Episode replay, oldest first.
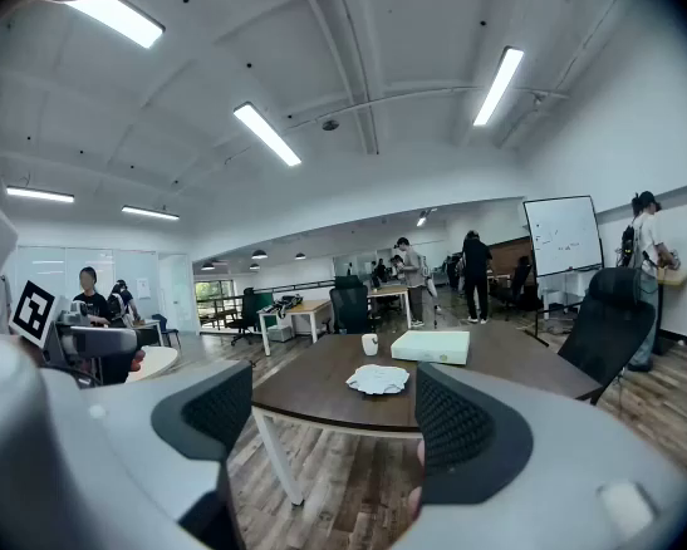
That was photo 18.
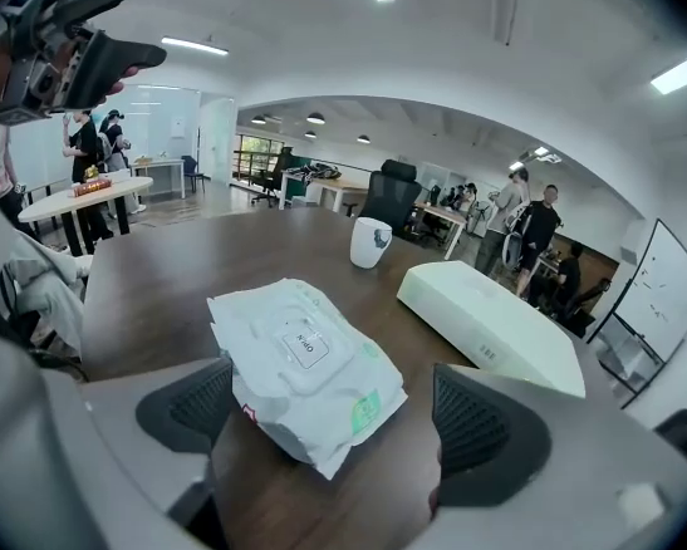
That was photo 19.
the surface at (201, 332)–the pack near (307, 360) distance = 0.14 m
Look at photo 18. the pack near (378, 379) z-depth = 0.62 m
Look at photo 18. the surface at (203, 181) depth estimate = 3.37 m
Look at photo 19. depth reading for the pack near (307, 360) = 0.15 m
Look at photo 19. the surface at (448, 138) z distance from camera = 3.70 m
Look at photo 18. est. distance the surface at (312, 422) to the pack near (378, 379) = 0.27 m
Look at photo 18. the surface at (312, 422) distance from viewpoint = 0.51 m
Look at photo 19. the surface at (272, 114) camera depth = 4.17 m
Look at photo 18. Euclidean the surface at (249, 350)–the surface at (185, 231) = 4.15 m
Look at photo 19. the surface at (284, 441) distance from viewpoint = 0.11 m
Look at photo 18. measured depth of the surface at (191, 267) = 4.50 m
